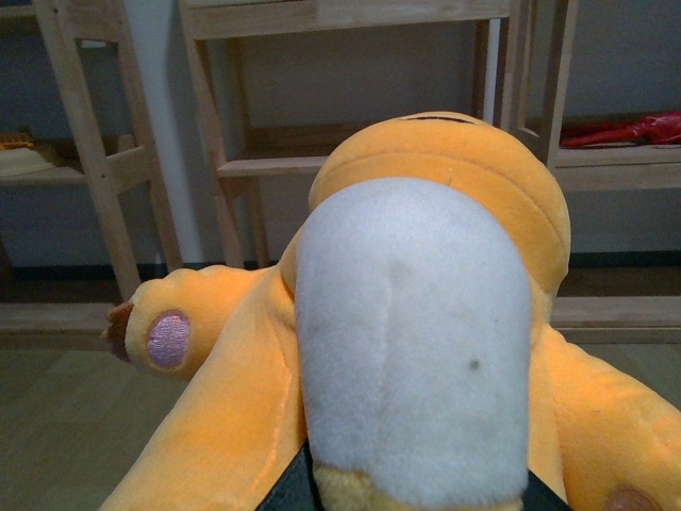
Work out which of the plush toy near (415, 331) and point (34, 374) is closer to the camera. Should be the plush toy near (415, 331).
Camera distance of point (590, 397)? Roughly is fine. Close to 13 centimetres.
From the camera's point of view, is point (225, 412) more than 23 centimetres away? no
